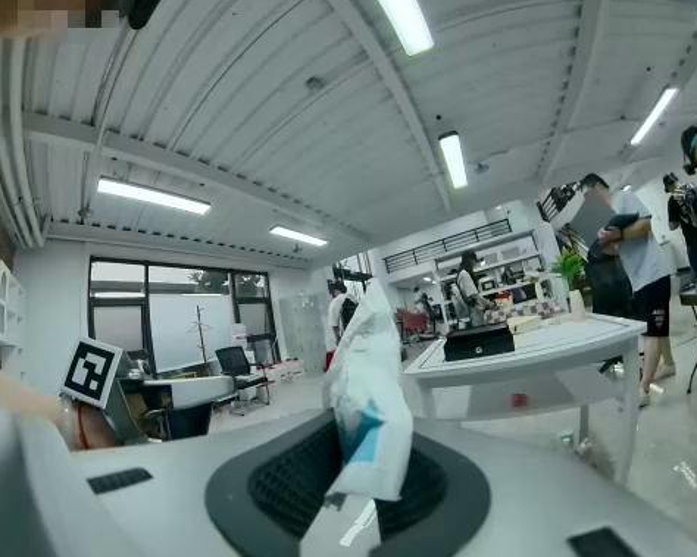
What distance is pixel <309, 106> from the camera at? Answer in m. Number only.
1.77
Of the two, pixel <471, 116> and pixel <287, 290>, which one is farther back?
pixel <287, 290>
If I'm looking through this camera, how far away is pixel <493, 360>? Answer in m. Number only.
0.58
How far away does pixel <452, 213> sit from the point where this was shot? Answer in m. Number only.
4.39
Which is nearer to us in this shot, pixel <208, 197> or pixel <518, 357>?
pixel <518, 357>
